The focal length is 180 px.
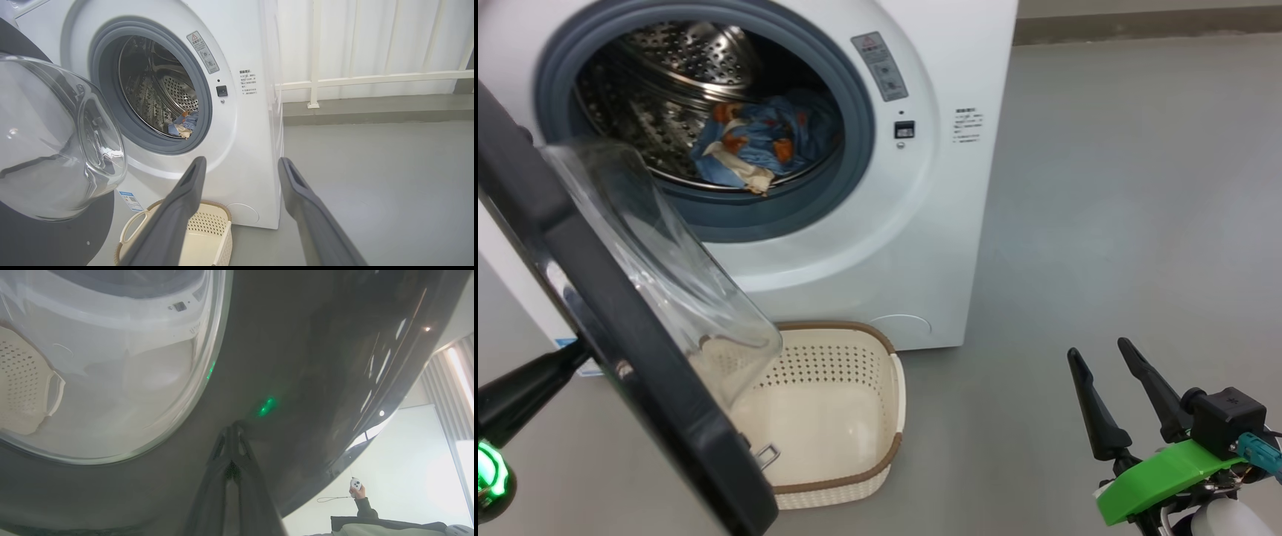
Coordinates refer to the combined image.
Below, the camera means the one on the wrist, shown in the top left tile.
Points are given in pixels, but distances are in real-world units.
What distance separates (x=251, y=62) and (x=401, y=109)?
1.020 meters

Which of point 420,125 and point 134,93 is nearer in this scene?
point 134,93

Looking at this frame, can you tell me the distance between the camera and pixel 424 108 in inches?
34.12

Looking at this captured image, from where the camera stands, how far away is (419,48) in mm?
842

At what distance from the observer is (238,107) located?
36.5 centimetres

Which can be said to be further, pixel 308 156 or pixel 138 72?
pixel 308 156

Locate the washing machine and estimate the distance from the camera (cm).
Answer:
(240, 147), 41.2 cm

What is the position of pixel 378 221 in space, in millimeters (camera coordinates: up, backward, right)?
(-262, -512, 418)

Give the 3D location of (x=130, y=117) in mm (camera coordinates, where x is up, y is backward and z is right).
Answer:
(44, -534, -315)

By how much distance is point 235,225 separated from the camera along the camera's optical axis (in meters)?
0.585

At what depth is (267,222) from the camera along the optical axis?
0.519m

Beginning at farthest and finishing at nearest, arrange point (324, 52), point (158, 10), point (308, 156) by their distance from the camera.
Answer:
point (324, 52)
point (308, 156)
point (158, 10)

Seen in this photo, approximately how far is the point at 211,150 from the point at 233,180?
0.097 metres

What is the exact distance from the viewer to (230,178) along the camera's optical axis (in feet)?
1.536

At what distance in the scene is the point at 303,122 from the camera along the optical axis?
1.057m

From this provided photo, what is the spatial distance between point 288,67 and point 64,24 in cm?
97.1

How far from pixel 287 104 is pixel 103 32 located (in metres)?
1.013

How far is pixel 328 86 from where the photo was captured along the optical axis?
3.567 ft
